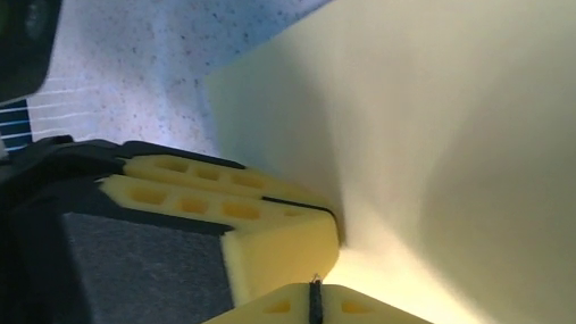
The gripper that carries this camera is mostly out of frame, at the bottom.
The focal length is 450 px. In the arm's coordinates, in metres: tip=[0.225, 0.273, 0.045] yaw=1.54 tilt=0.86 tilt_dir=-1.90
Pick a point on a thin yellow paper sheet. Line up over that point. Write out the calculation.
Thin yellow paper sheet: at (476, 101)
Spot straight below the gripper: (426, 249)
Error right in the image ≈ 0.012 m
Error up in the image ≈ 0.040 m
Image right, in the arm's axes = (cos(yaw), sin(yaw)) = (cos(1.54), sin(1.54)) = (0.031, 1.000)
Image up, in the arm's axes = (-sin(yaw), cos(yaw)) = (-1.000, 0.031)
Move = error right · image right + error up · image up = 0.012 · (0.031, 1.000) + 0.040 · (-1.000, 0.031) = (-0.040, 0.013) m
Target = tip + move = (0.225, 0.273) + (-0.040, 0.013) = (0.185, 0.286) m
Length of the move = √((-0.040)² + 0.013²) = 0.042 m
Lined up already (within 0.02 m)? 0.042 ≥ 0.02, so no
